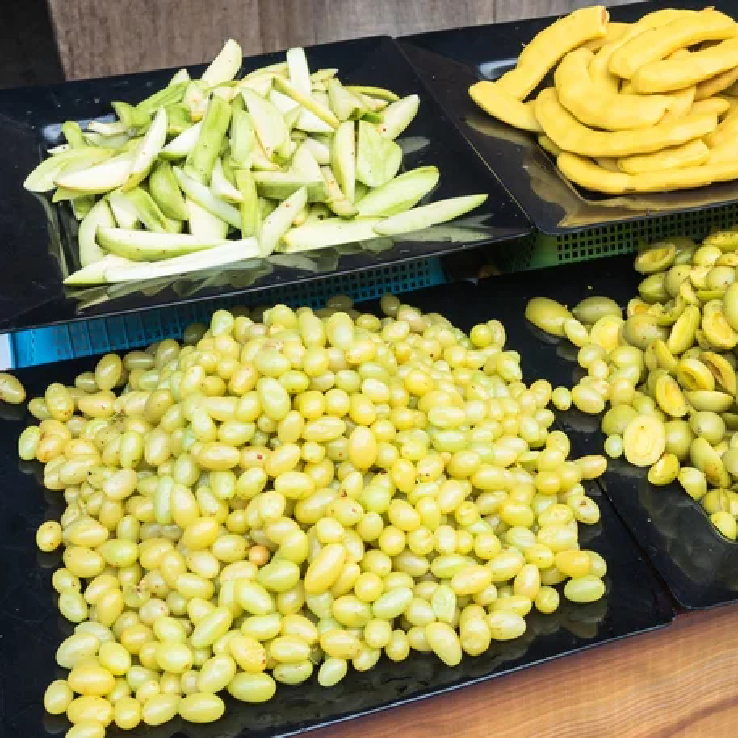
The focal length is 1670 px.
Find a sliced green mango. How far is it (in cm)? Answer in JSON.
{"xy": [186, 262], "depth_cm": 119.4}
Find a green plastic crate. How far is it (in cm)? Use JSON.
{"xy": [680, 226], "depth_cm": 134.6}
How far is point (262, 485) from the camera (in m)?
1.046
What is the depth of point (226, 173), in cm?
126.5
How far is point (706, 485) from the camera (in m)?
1.148
